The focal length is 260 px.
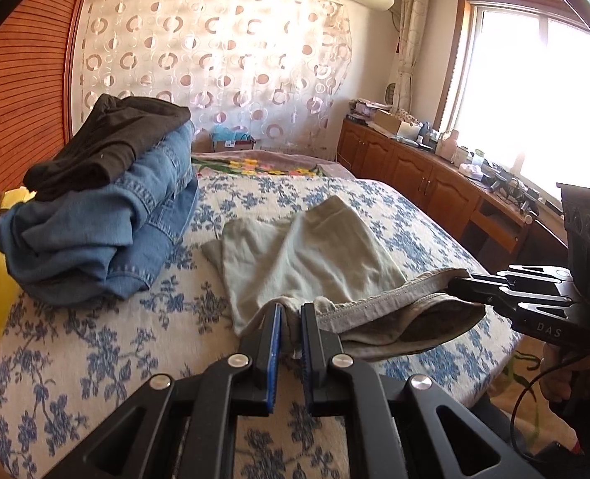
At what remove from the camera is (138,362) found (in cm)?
15.5

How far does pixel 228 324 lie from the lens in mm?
208

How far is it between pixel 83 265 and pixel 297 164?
4.495ft

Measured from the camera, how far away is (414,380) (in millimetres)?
61

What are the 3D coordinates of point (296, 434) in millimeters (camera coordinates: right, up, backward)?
(1, -134, -138)

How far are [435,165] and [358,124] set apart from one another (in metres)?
0.907

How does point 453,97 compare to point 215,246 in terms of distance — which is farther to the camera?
point 453,97

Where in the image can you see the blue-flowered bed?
(87, 368)

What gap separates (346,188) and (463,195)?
110.8 cm

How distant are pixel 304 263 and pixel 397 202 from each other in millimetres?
335

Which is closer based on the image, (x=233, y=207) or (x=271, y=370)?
(x=271, y=370)

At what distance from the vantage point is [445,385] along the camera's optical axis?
18.0cm

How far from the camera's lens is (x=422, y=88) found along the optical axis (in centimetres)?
172.6

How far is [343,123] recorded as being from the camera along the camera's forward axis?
218.6 cm

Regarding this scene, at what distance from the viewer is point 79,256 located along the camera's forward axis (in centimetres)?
13.7

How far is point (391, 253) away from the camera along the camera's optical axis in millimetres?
347

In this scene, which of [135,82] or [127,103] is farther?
[135,82]

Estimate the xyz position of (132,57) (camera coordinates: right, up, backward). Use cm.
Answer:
(-120.1, 137.1, -124.2)

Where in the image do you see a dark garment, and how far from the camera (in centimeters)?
(108, 144), 16.2 centimeters
